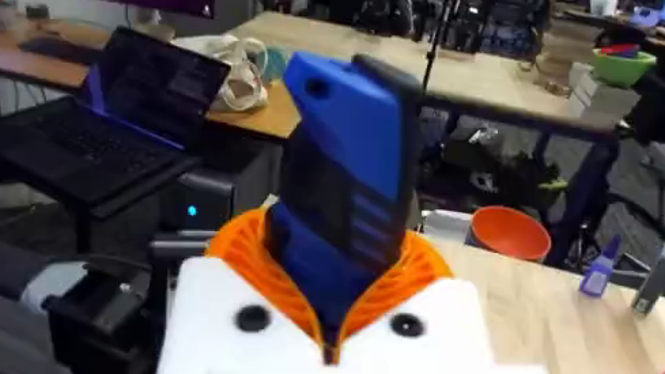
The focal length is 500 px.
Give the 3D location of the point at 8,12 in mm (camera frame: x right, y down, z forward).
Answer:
(-1148, -618, 1712)

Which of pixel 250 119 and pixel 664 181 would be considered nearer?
pixel 250 119

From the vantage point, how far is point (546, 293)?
0.821m

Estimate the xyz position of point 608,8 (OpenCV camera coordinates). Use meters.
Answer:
(2.286, -1.482, 4.197)

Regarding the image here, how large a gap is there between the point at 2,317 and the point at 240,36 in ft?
6.273

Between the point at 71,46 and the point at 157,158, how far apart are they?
1.068 meters

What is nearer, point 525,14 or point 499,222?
point 499,222

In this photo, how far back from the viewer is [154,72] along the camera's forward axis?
3.243ft

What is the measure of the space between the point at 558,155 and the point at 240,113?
2723 millimetres

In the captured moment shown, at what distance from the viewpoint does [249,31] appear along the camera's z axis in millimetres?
2247

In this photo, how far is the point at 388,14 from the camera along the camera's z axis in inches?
105.38

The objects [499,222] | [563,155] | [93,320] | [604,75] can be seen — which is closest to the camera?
[93,320]

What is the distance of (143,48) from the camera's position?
1.015 metres

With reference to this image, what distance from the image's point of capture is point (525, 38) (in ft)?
16.577

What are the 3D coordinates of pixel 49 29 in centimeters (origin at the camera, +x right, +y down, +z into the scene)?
(-104.9, -58.6, 179.7)

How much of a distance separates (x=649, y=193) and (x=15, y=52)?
11.420 feet

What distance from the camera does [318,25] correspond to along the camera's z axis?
2.597 m

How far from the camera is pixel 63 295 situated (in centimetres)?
37.6

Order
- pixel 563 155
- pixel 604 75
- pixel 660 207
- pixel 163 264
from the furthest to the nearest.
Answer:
pixel 563 155
pixel 604 75
pixel 660 207
pixel 163 264

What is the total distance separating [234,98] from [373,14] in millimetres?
1524

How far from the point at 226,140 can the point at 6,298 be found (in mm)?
1256

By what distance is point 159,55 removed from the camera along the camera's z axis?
39.50 inches

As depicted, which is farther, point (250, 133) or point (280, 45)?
point (280, 45)
